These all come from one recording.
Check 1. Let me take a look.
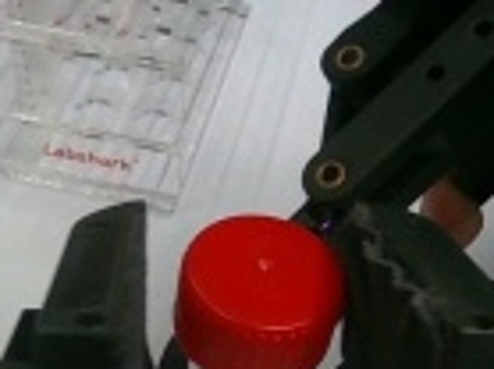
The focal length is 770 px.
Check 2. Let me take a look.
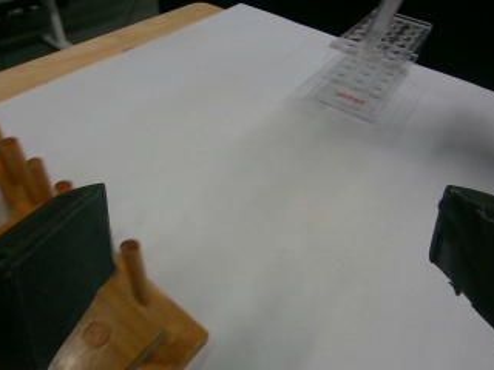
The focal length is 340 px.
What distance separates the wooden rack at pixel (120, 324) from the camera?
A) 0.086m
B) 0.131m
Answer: B
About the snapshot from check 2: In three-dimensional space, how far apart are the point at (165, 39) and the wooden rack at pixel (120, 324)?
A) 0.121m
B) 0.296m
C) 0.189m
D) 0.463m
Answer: D
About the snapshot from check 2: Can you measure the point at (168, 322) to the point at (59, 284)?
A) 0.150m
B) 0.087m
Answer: A
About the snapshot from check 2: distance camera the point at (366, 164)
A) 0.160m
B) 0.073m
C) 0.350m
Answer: C
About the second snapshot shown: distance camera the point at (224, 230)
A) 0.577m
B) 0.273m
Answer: B
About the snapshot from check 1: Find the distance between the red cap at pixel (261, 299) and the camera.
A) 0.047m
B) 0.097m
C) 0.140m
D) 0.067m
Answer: B
